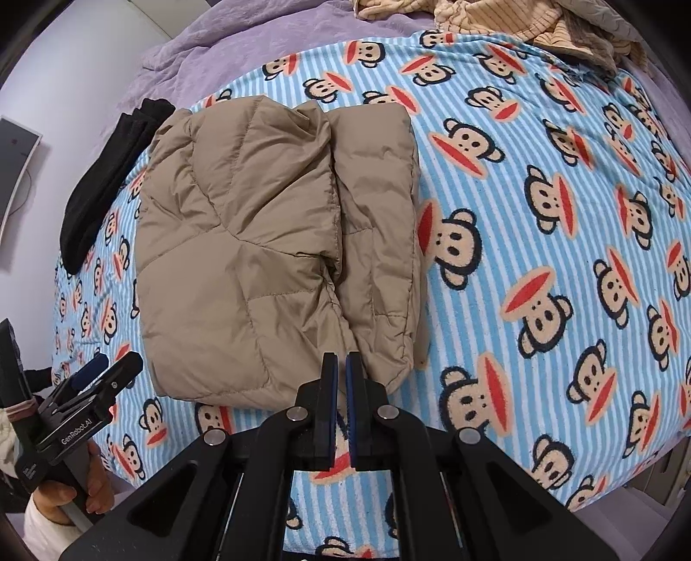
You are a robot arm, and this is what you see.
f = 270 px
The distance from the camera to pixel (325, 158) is 186 millimeters.
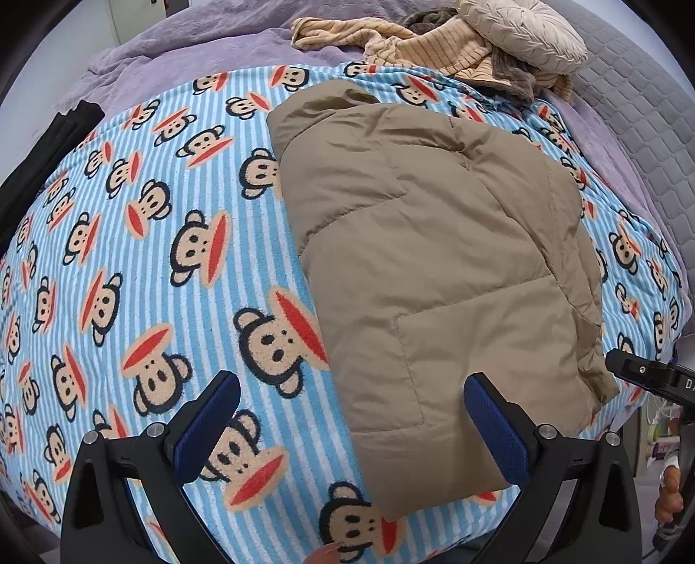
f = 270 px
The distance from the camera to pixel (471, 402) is 102 millimeters.
